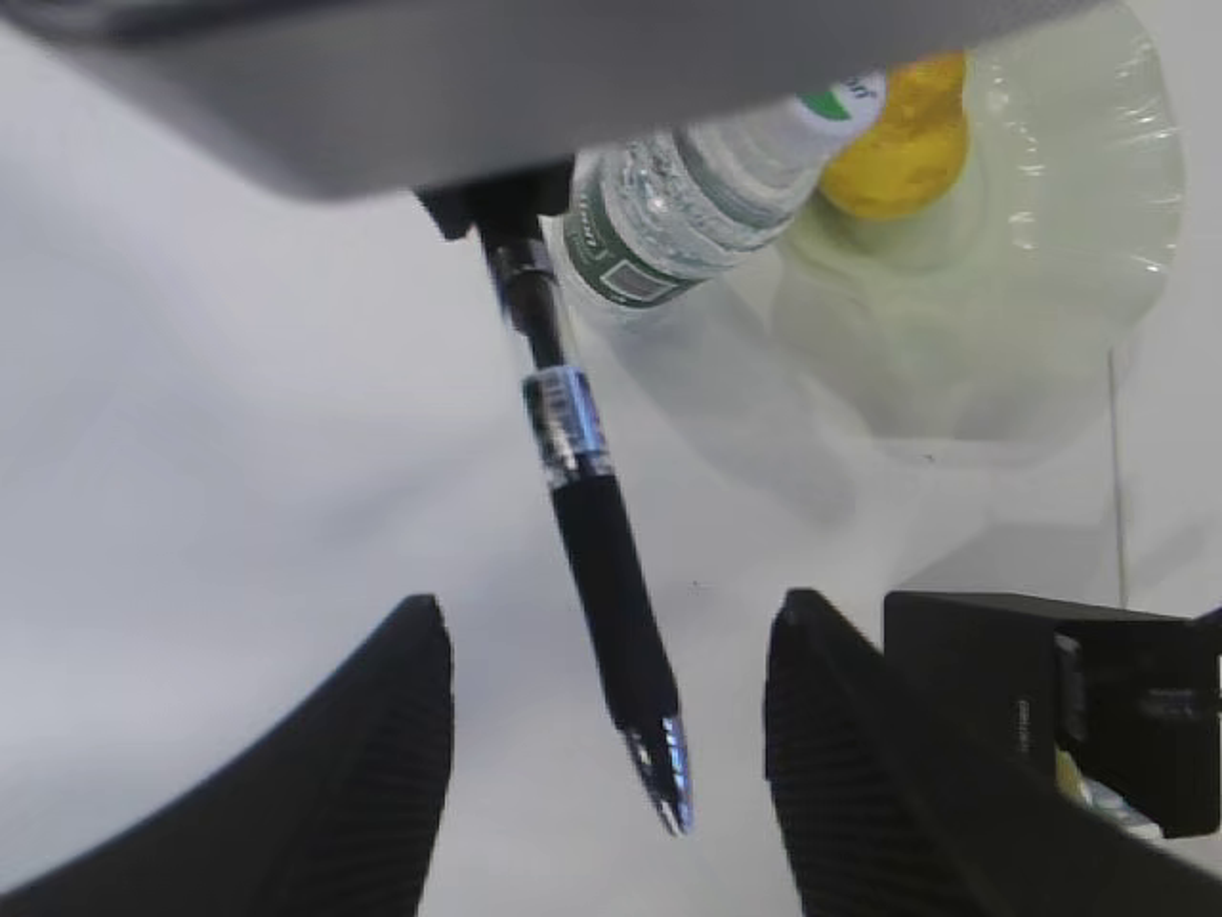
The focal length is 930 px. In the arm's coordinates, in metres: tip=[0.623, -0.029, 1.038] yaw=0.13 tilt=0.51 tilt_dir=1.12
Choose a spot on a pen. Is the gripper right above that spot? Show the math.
Pen: pixel (592, 514)
Where the gripper would land: (401, 484)
Offset right in the image ≈ 0.011 m
Offset up in the image ≈ 0.009 m (measured parallel to the ground, though from here the point appears below the landing spot)
Image right, in the arm's axes = (cos(yaw), sin(yaw)) = (cos(0.13), sin(0.13)) = (0.992, 0.130)
Image up, in the arm's axes = (-sin(yaw), cos(yaw)) = (-0.130, 0.992)
Move = offset right × image right + offset up × image up = 0.011 × (0.992, 0.130) + 0.009 × (-0.130, 0.992) = (0.010, 0.010) m
Goal = tip + move = (0.623, -0.029) + (0.010, 0.010) = (0.633, -0.019) m
Length of the move = √(0.010² + 0.010²) = 0.014 m
Lined up (within 0.02 m)? 0.014 < 0.02, so yes
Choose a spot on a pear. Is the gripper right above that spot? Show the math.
Pear: pixel (902, 155)
Where the gripper would land: (401, 484)
Offset right in the image ≈ 0.194 m
Offset up in the image ≈ 0.131 m
Image right, in the arm's axes = (cos(yaw), sin(yaw)) = (cos(0.13), sin(0.13)) = (0.992, 0.130)
Image up, in the arm's axes = (-sin(yaw), cos(yaw)) = (-0.130, 0.992)
Move = offset right × image right + offset up × image up = 0.194 × (0.992, 0.130) + 0.131 × (-0.130, 0.992) = (0.175, 0.155) m
Goal = tip + move = (0.623, -0.029) + (0.175, 0.155) = (0.798, 0.126) m
Length of the move = √(0.175² + 0.155²) = 0.234 m
Lined up (within 0.02 m)? 0.234 ≥ 0.02, so no
